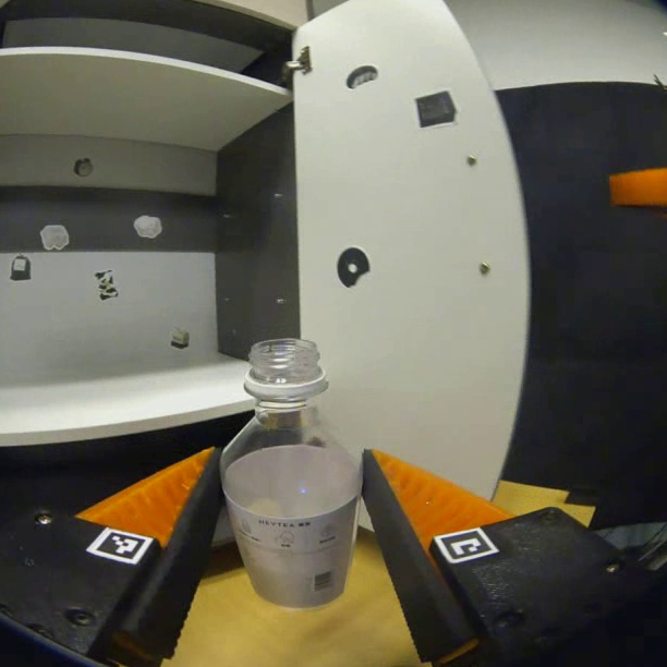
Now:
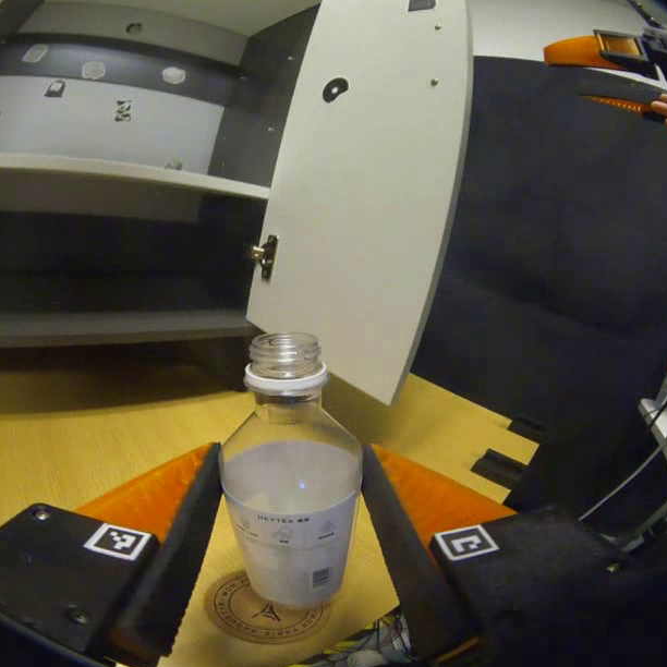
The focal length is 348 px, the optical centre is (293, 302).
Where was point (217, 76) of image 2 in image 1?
[196, 216]
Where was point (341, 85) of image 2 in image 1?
[359, 261]
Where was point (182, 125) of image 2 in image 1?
[175, 289]
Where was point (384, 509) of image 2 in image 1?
on the gripper
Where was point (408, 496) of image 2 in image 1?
on the gripper
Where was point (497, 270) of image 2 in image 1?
hidden
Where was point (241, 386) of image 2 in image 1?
hidden
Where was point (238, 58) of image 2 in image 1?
[212, 185]
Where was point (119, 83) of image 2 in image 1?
[89, 249]
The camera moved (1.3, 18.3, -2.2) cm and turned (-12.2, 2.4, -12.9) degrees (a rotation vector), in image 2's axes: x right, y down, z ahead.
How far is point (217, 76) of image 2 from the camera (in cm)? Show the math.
In image 1: (196, 216)
Lens distortion: too large to triangulate
Depth ≈ 55.0 cm
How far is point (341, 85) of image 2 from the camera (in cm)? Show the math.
In image 1: (359, 261)
Lens distortion: too large to triangulate
Depth ≈ 32.4 cm
